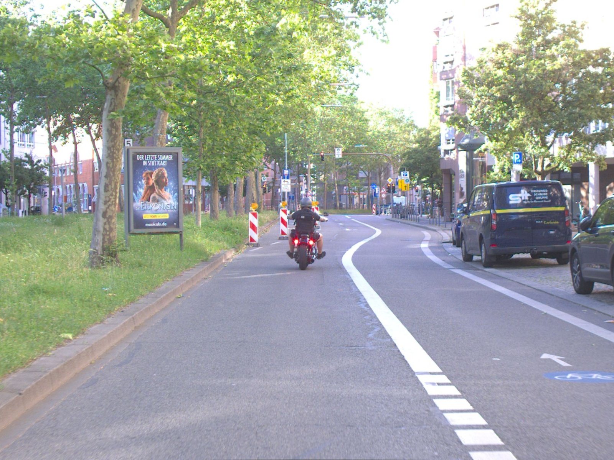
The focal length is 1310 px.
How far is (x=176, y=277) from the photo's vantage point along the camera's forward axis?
21907 mm

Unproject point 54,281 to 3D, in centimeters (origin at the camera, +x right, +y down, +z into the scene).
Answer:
(-361, 73, 1879)

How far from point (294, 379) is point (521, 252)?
61.8 feet

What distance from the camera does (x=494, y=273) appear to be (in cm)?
2760

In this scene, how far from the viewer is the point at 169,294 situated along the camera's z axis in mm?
18657

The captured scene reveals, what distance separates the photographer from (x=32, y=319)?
13.4 meters

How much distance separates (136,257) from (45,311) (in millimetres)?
10438

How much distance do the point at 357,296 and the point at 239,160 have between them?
83.4ft

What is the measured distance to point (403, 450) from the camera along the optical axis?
792cm

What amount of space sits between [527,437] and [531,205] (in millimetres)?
21315

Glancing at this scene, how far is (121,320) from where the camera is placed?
14.7 m

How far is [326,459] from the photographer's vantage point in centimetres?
764

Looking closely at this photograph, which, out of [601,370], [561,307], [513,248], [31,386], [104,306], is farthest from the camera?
[513,248]

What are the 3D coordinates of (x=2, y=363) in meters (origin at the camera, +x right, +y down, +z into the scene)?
(-2.32, 1.01, 10.01)

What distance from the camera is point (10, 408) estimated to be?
864 cm

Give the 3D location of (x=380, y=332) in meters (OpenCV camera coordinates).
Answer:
(0.85, 1.17, 15.09)

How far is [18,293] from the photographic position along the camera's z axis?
16.5 meters

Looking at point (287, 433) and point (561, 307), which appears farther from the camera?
point (561, 307)

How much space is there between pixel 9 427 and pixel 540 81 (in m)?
39.2

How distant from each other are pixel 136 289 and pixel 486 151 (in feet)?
169

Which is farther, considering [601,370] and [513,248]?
[513,248]

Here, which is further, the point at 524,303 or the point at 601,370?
the point at 524,303

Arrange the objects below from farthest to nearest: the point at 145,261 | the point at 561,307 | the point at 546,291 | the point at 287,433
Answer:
the point at 145,261, the point at 546,291, the point at 561,307, the point at 287,433
